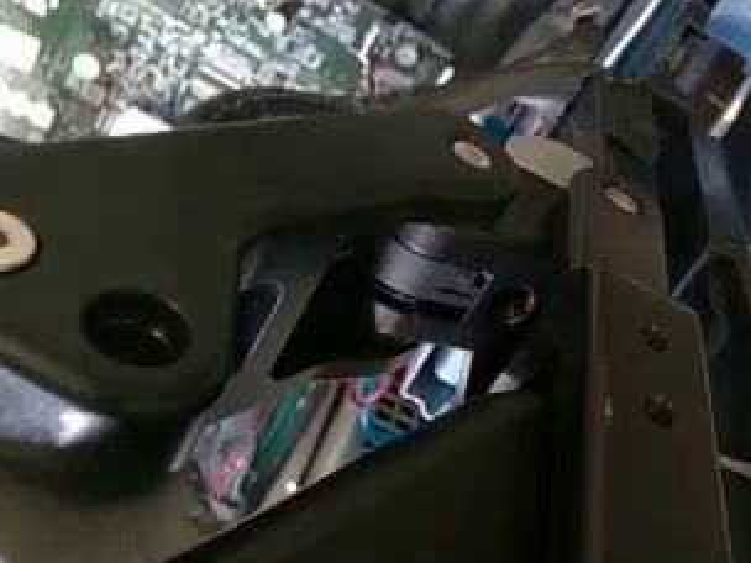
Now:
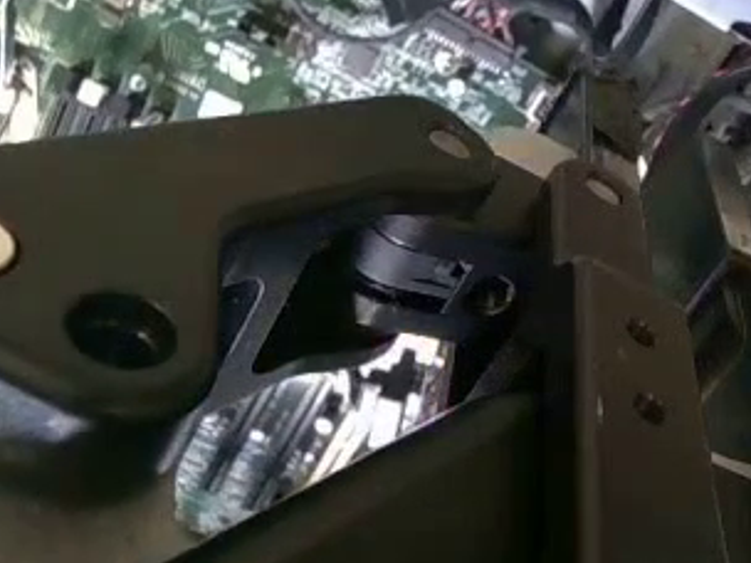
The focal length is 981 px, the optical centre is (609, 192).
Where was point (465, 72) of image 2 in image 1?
[289, 7]
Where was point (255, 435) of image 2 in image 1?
hidden
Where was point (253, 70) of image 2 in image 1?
[49, 0]
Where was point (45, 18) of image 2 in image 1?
out of view
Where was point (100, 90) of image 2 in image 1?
out of view
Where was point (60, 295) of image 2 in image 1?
on the gripper
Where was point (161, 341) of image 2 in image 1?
on the gripper
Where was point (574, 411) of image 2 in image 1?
on the gripper
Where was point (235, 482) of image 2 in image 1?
hidden
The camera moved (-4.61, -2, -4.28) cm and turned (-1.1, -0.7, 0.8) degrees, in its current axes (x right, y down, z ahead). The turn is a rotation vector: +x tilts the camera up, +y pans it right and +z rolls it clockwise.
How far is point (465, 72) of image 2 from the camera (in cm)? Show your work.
Same point in image 1: (289, 7)
Lens distortion: small
Corrected for the turn = (289, 7) rotated by (1.1, 0.7, -0.8) degrees = (298, -7)
Disparity in x = 298 − 465 = -167 px
Pixels from centre = 298 − 609 = -311 px
Depth = (focal length × move right − pixels from centre × move ahead) ÷ disparity = (981 × (-4.61) − (-311) × (-4.28)) ÷ (-167) = (-4522.41 − 1331.08) ÷ (-167) = -5853.49 ÷ (-167) = 35.1 cm
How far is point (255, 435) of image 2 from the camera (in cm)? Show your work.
Same point in image 1: hidden, so can't triangulate
Depth ≈ 41.7 cm
